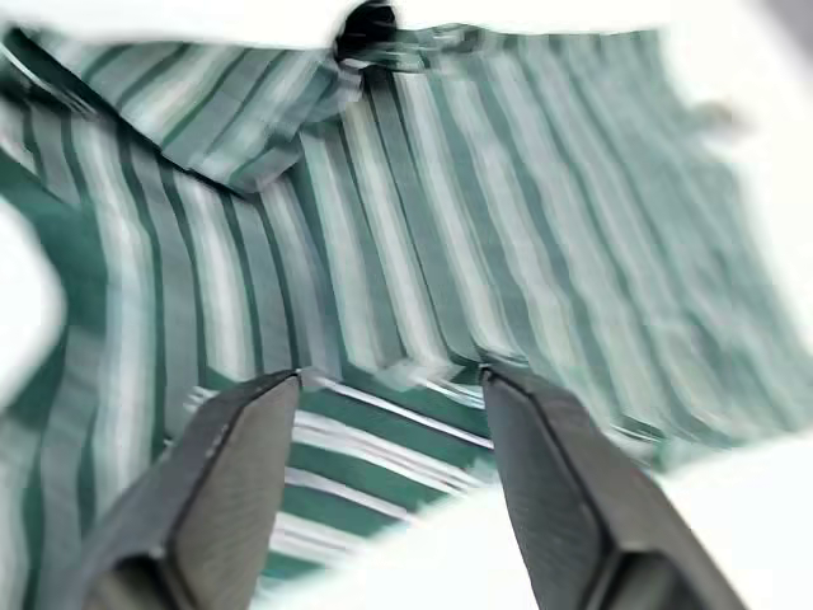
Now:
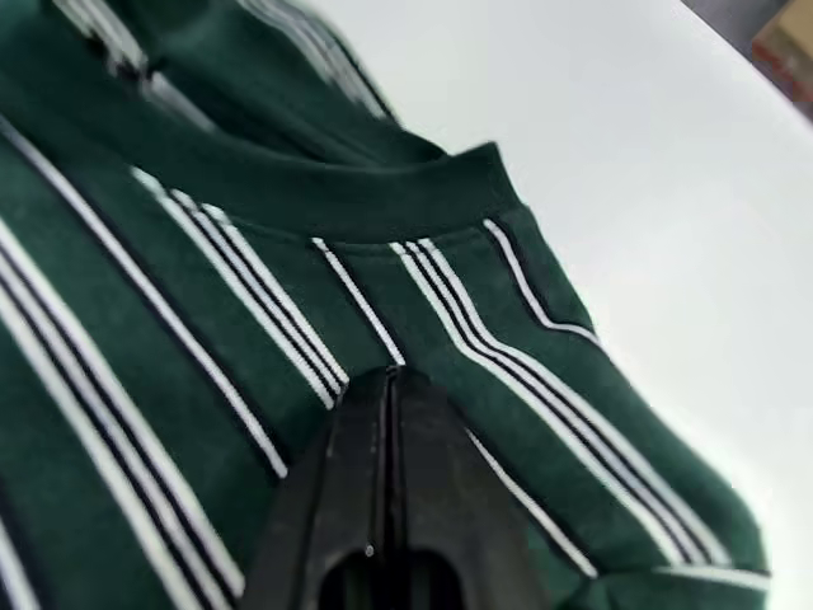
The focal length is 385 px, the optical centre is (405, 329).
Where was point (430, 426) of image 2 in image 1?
on the gripper
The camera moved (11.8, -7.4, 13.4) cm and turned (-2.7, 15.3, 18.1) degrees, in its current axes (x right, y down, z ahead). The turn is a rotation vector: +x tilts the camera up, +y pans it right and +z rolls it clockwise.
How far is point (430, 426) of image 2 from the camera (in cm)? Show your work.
Same point in image 1: it moves with the camera, so can't triangulate
Estimated depth ≈ 7.1 cm
